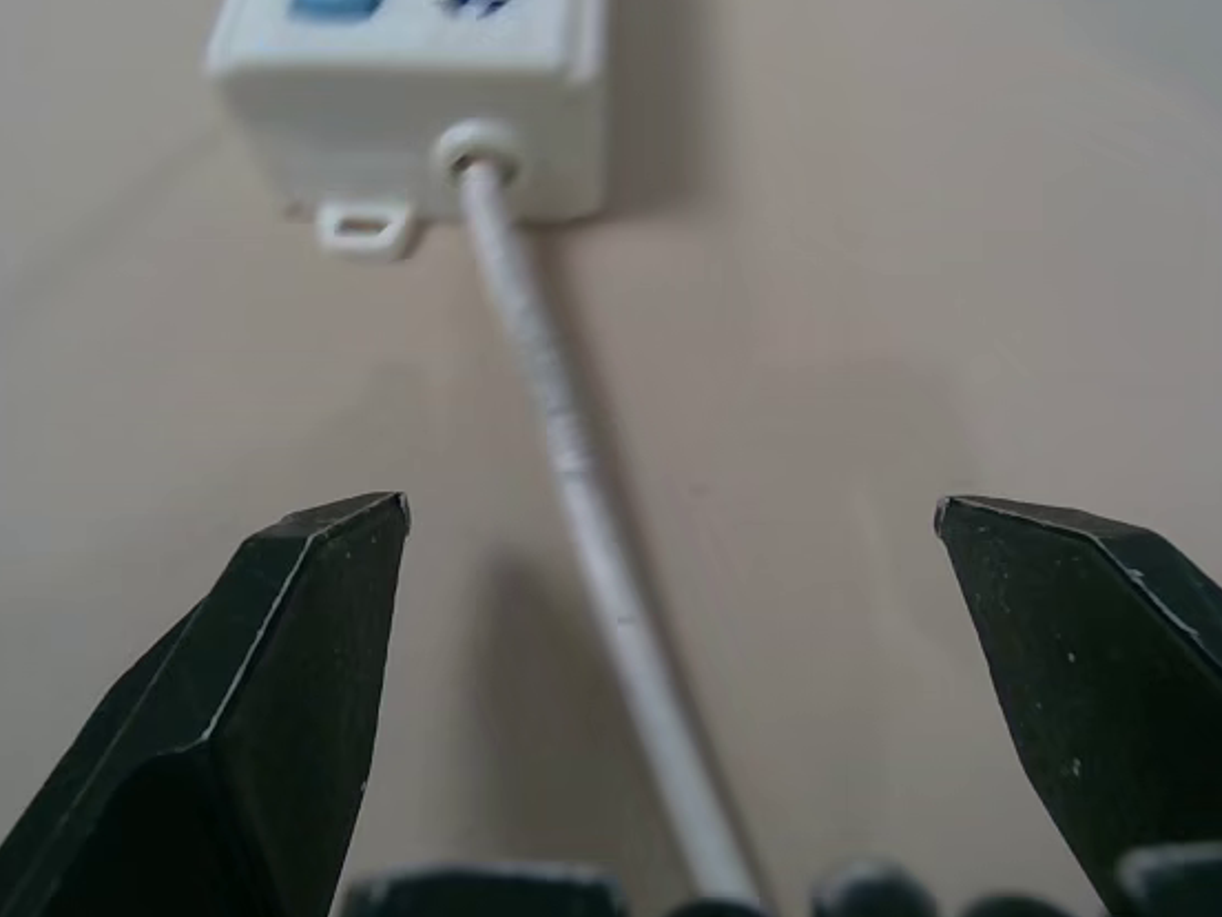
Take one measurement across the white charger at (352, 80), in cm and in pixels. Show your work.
Real span ≈ 6.0 cm
Edge pixels: (215, 80), (603, 80)
Apparent span = 603 - 215 = 388 px
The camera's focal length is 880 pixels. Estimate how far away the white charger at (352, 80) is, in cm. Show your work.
Depth = focal length × real span / apparent span = 880 × 6.0 / 388 = 13.6 cm
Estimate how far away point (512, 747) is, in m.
0.124
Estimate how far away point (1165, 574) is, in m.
0.071
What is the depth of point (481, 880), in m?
0.052
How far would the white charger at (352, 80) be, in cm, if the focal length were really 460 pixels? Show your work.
Depth = focal length × real span / apparent span = 460 × 6.0 / 388 = 7.1 cm
